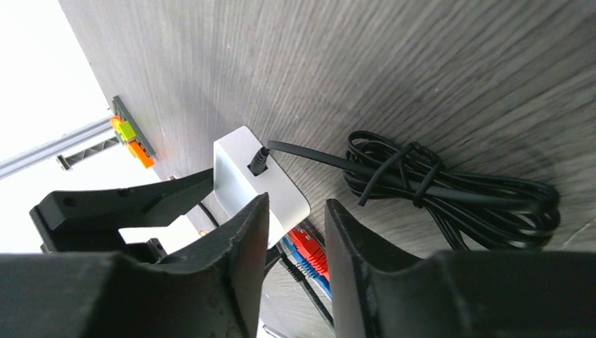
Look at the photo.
Relative to the hand, does the black plug at (257, 167) fall on the left or right? Answer in a sentence. Pretty sure it's left.
distance from camera to the black plug at (257, 167)? Tell me briefly. Around 17.5 cm.
